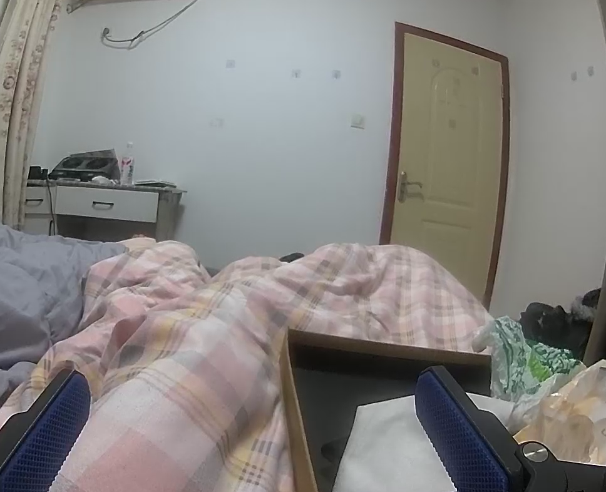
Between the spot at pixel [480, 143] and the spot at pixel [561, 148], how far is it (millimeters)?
about 629 mm
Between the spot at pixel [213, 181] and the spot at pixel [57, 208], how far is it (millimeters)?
about 930 mm
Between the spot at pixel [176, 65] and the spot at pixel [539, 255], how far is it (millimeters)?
about 2560 mm
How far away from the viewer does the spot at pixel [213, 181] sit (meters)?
about 2.252 m
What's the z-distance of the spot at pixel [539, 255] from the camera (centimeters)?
about 209.8 cm
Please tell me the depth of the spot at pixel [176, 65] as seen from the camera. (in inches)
about 84.0 in
